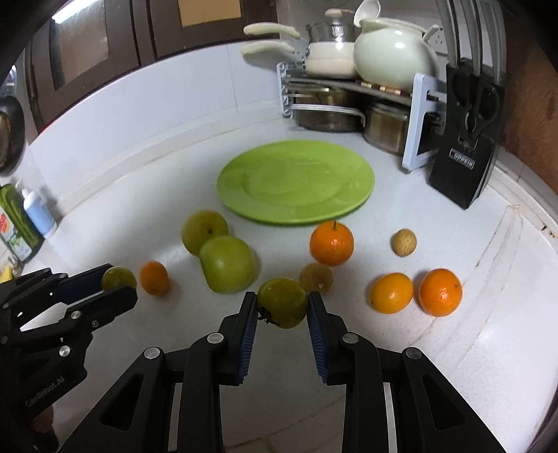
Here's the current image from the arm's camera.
- Measure the width of the like olive-green fruit at [281, 299] from the image.
- 1.0 inches
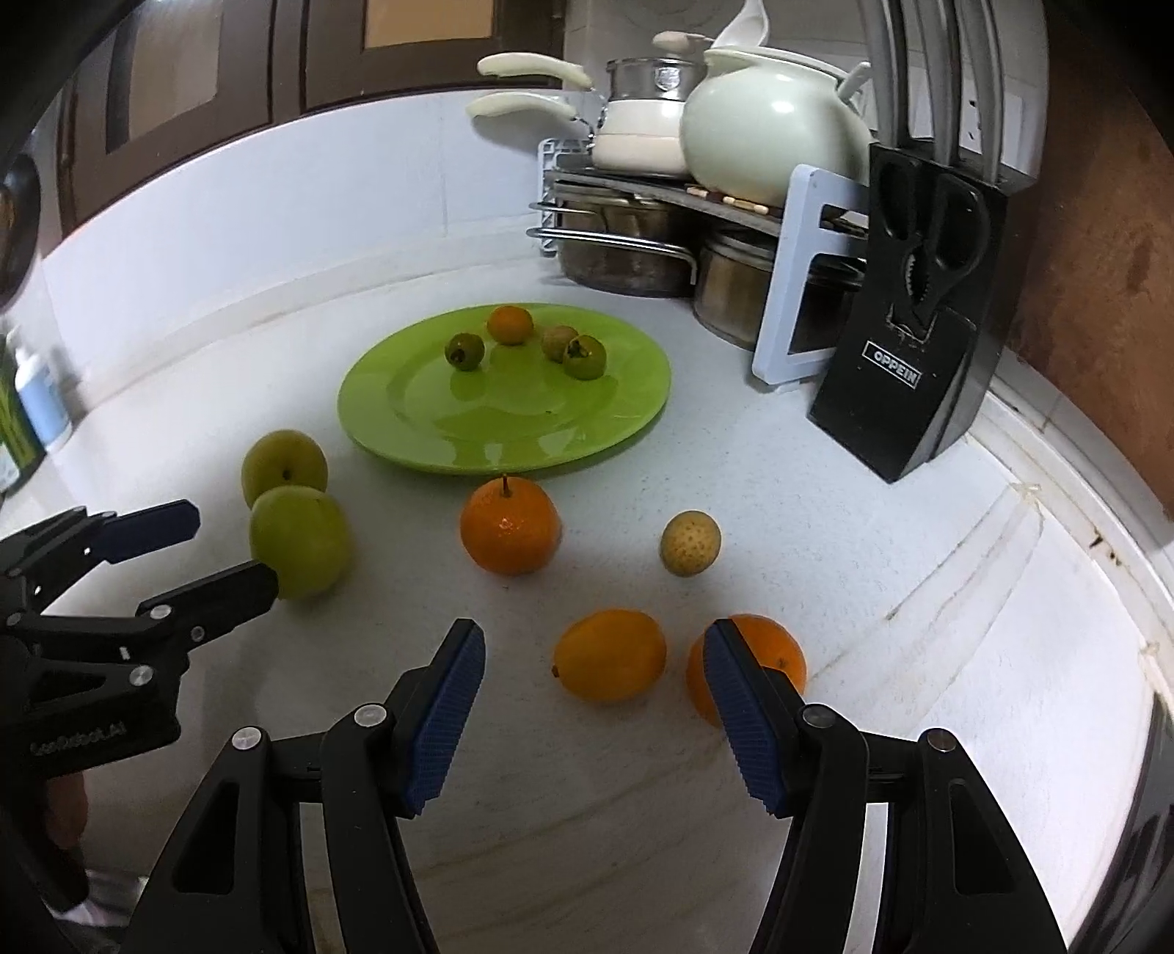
- Measure the width of the orange at [511, 528] from the image.
(a) 1.6 inches
(b) 2.2 inches
(c) 3.2 inches
(d) 1.1 inches
- (a) 1.6 inches
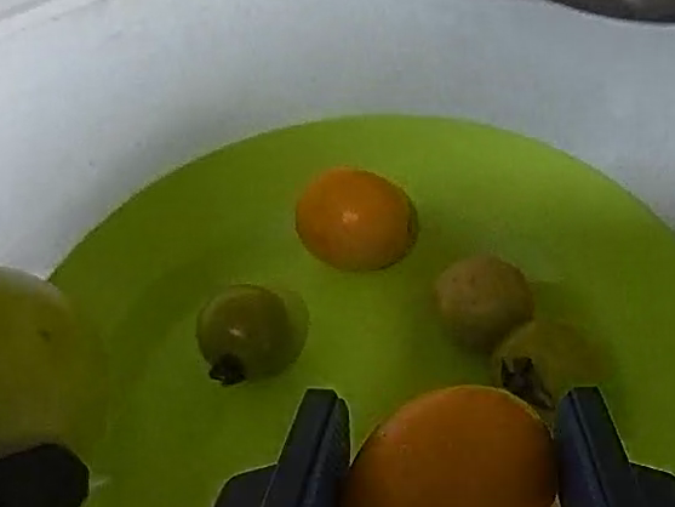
- Measure the width of the small fruit at [355, 218] from the image.
(a) 1.5 inches
(b) 0.8 inches
- (a) 1.5 inches
